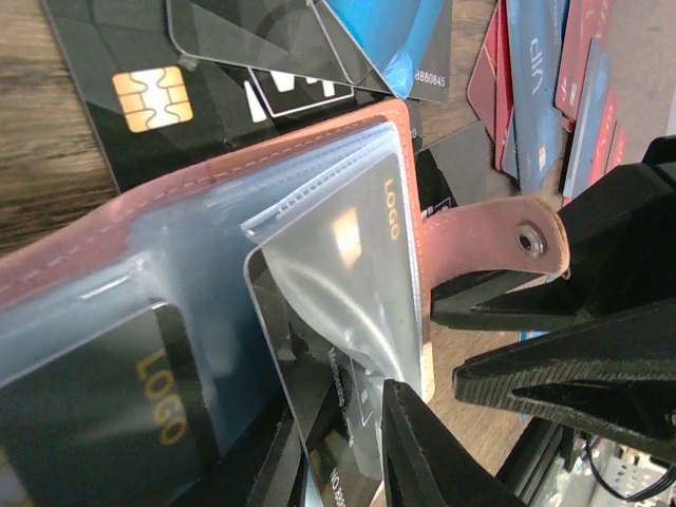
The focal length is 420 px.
- Give the 3D distance separating the surface at [592, 115] and the surface at [250, 174].
- Straight line: 253 millimetres.
- What's the distance from my viewpoint to the surface at [232, 33]?
- About 72 millimetres from the camera.
- Of the two, the surface at [592, 115] and the surface at [412, 475], which is closest to the camera?
- Should be the surface at [412, 475].
- Is the surface at [369, 398] less than 43 millimetres from the camera?
- No
- Length of the straight line joining the surface at [232, 33] and the surface at [230, 149]?
- Approximately 20 millimetres.
- Work out how far the surface at [166, 353] is from the camera's viewpoint.
- Roughly 62 millimetres.
